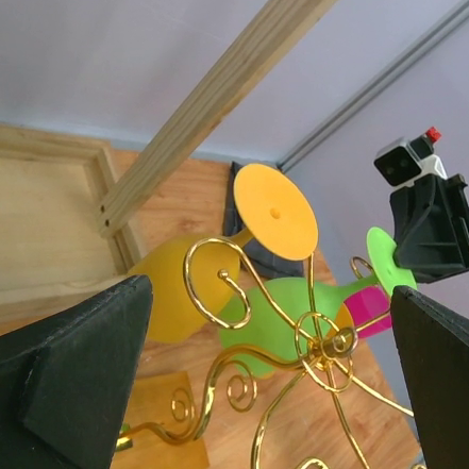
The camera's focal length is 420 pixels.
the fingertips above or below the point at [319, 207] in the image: Below
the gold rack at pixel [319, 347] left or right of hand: Right
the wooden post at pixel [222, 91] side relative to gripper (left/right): Left
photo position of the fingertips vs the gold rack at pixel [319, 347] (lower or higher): Higher
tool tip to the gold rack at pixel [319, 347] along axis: 4.3 cm
